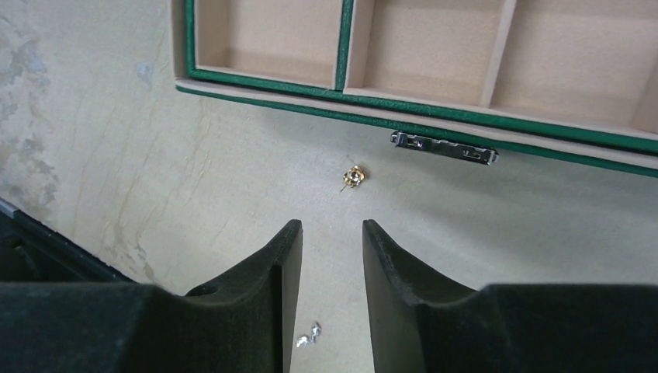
how far is the green jewelry box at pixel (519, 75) off the gripper centerline, left or right (metres)? Reply in plain English.
Answer:
The lateral shift required before the jaws line up with the green jewelry box is 0.064 metres right.
How much further along its pointing direction must the tool tip go to reach the level of the green jewelry box (metres)? Reply in plain English.
Answer:
The approach-axis offset between the TCP and the green jewelry box is 0.020 metres.
